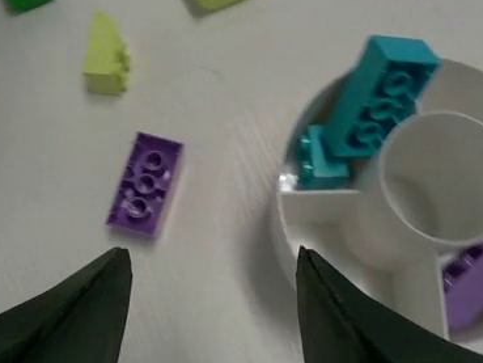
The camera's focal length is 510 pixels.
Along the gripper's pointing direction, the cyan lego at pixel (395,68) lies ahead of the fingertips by 12.4 centimeters.
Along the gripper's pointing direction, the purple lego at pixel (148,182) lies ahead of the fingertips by 13.6 centimeters.
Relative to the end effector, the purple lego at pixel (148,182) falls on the left.
